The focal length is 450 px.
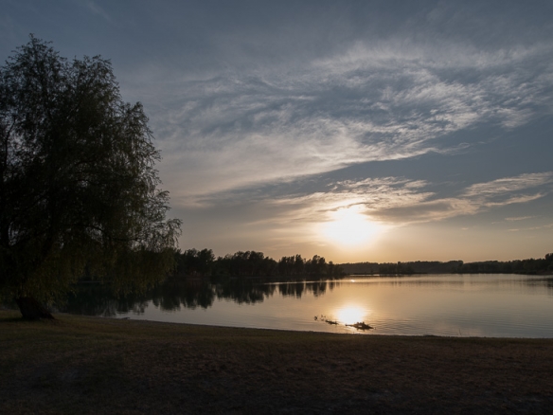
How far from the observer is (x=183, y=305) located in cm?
4722

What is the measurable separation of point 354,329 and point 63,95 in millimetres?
21438

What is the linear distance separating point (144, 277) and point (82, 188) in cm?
428

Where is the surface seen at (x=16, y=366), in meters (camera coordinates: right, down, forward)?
(-6.05, 3.70, 10.51)

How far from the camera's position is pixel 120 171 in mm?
17461

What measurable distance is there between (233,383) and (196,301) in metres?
45.1

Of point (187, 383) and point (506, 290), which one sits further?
point (506, 290)

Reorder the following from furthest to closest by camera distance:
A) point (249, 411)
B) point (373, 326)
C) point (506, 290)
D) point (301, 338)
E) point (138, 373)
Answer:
point (506, 290), point (373, 326), point (301, 338), point (138, 373), point (249, 411)

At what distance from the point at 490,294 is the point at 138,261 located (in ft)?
183

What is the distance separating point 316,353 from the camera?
11.3 metres

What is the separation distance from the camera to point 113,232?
1721 centimetres

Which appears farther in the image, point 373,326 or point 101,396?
point 373,326

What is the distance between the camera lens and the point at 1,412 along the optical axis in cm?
811

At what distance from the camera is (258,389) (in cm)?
885

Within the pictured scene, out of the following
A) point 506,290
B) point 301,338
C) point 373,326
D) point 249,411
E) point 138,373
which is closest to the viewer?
point 249,411

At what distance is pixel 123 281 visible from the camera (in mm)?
18305

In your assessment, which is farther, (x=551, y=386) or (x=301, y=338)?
(x=301, y=338)

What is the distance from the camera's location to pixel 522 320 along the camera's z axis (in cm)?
3226

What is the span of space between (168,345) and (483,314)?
3243cm

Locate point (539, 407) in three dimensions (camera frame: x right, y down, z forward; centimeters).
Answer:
(455, 347, 776)

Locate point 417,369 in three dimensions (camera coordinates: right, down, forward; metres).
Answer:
(3.11, 3.60, 9.93)

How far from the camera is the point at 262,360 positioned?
10595mm

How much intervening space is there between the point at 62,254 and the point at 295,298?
43580mm
